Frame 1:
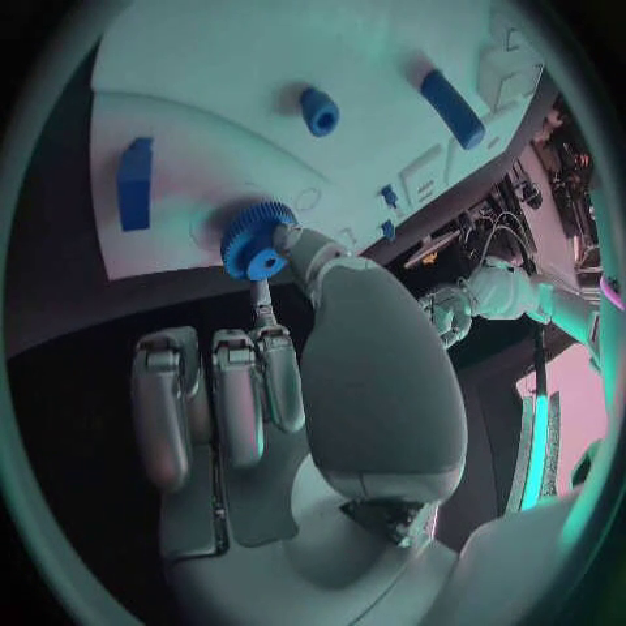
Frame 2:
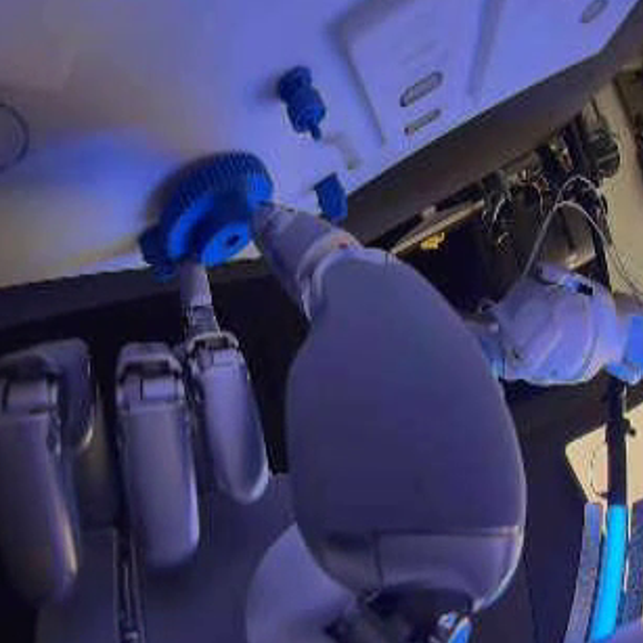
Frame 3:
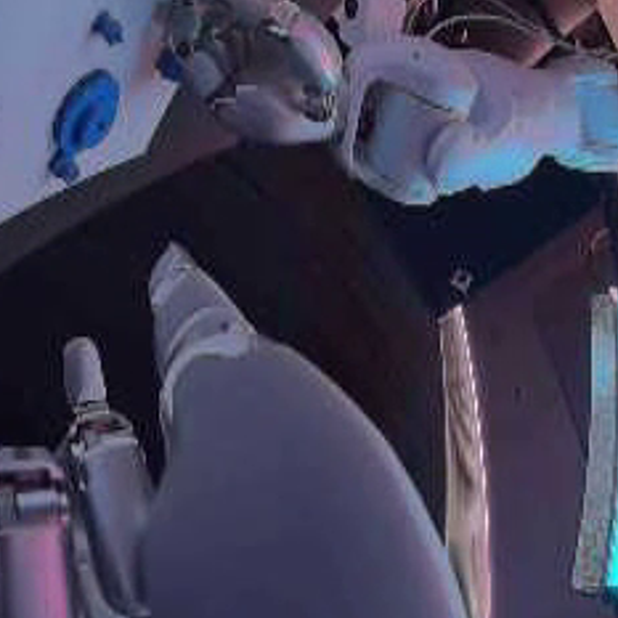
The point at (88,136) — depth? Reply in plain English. It's about 23.9 centimetres away.
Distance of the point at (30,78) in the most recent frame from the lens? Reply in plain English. Depth: 16.4 centimetres.
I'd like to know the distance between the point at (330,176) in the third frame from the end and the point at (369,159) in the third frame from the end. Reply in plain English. The distance is about 3.6 centimetres.
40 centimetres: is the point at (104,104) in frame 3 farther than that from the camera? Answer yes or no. no
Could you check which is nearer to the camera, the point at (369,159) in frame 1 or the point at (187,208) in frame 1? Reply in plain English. The nearer one is the point at (187,208) in frame 1.
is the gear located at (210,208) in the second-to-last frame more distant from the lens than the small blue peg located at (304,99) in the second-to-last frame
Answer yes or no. yes
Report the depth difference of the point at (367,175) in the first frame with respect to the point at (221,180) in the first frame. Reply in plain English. 5.4 centimetres behind.
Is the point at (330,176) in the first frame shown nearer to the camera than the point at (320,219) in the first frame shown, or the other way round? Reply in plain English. The point at (330,176) in the first frame shown is closest.
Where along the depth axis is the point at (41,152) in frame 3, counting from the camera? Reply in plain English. 21.9 centimetres from the camera.
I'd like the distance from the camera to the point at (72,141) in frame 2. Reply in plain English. Approximately 5.7 centimetres.
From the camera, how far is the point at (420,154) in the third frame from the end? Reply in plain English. The point at (420,154) in the third frame from the end sits about 12.8 centimetres away.
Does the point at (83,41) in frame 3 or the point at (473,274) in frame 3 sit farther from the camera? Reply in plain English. The farther one is the point at (473,274) in frame 3.
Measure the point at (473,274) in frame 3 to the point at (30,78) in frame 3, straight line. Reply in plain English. About 309.0 centimetres, straight-line.
